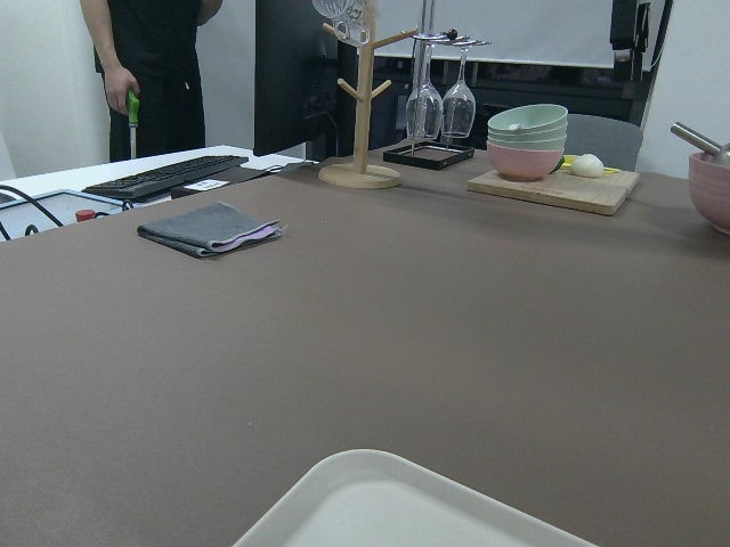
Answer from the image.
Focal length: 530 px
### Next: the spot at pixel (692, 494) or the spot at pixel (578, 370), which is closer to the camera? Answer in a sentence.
The spot at pixel (692, 494) is nearer.

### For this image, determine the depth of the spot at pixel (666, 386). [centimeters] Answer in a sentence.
I'd estimate 38.2cm.

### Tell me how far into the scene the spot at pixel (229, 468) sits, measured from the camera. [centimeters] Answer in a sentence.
I'd say 28.6cm.

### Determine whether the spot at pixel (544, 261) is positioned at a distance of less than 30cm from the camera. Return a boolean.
False

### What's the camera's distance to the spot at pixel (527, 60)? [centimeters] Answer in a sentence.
That's 214.7cm.

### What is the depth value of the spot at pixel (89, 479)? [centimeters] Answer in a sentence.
The spot at pixel (89, 479) sits about 27.4cm away.

